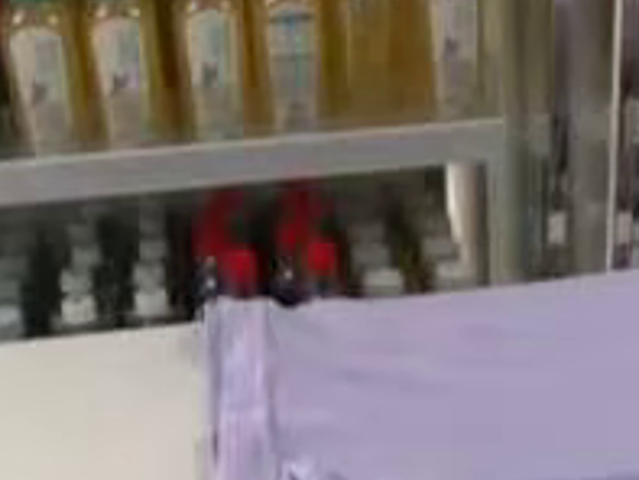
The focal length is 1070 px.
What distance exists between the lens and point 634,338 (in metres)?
0.407

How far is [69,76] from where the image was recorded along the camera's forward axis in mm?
929

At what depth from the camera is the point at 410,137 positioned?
96.1 centimetres

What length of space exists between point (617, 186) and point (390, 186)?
0.356 metres

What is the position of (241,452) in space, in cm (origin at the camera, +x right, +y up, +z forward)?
(-2.5, -7.0, 35.1)

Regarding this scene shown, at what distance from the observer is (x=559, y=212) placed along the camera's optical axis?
3.040 ft

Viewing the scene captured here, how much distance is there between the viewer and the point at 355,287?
106.9cm

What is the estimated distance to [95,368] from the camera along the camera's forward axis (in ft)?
1.352

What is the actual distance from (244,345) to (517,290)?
120mm

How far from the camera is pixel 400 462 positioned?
1.127 ft

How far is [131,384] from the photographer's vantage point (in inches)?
15.66

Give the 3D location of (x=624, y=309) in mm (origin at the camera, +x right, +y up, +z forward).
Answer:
(124, -29, 431)

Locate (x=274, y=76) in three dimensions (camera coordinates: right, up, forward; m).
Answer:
(-0.039, 0.143, 0.953)

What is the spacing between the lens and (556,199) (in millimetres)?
925

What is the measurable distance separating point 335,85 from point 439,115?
9.8 centimetres
